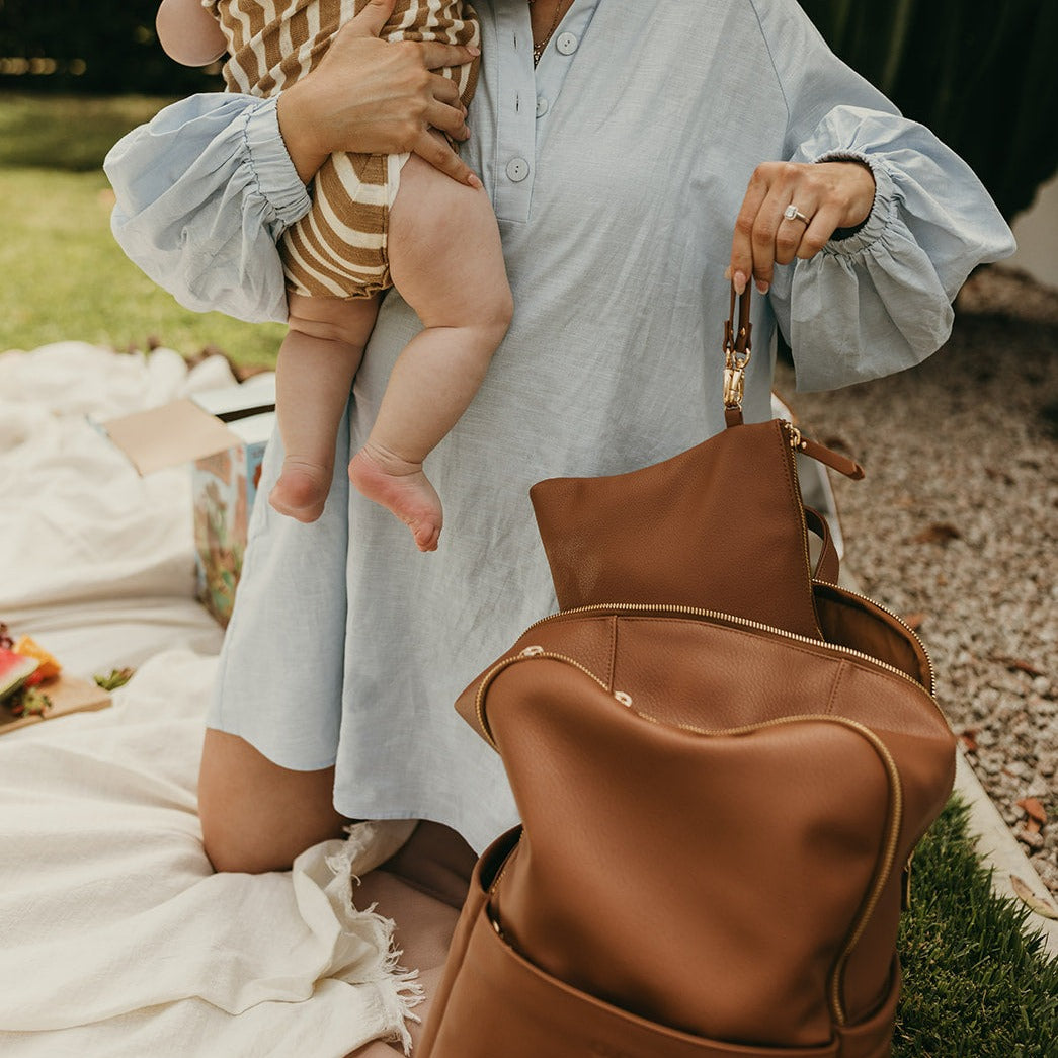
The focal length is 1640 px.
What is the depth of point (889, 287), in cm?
74.8
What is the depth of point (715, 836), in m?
0.61
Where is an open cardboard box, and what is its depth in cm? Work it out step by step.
Position in the image: (214, 471)
Edge pixels: (201, 393), (227, 624)
Apparent size = √((227 − 201)² + (624 − 393)²) = 232 px
Physical size ≈ 17.0 cm
Distance from the camera = focal length × physical size ÷ apparent size = 1640 × 17.0 ÷ 232 = 120.2 cm
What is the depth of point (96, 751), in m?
1.00
